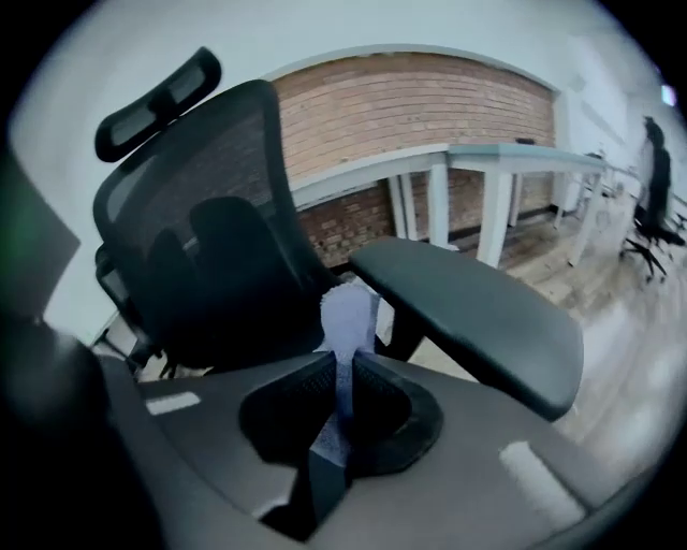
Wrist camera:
Question: Depth to the spot at [403, 283], please. Measure in centimetres. Digits only.
Answer: 14.0

Question: What is the depth value of the spot at [406, 228]? Measure in centimetres. Digits only.
Answer: 104.5

Question: What's the depth of the spot at [326, 164] in this frame? Measure in centimetres. Digits only.
Answer: 85.3

Question: What is the depth value of the spot at [340, 418]? Measure in centimetres. Digits only.
Answer: 9.6

Question: quick q: the spot at [350, 365] farther from cam than the spot at [341, 223]?
Answer: No

Question: From the camera, how far is the spot at [325, 258]? Measure in centimetres. Digits only.
Answer: 120.1

